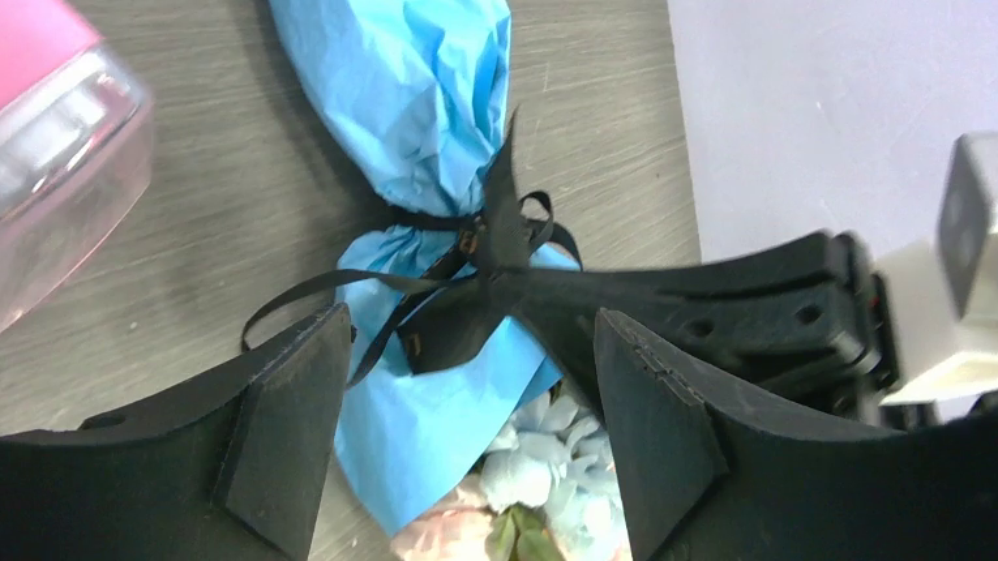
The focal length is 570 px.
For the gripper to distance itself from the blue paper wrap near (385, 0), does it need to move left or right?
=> right
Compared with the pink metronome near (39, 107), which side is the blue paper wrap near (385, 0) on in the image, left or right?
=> right
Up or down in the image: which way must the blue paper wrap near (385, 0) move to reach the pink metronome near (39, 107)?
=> down
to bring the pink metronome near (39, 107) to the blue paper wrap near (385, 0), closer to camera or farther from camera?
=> farther
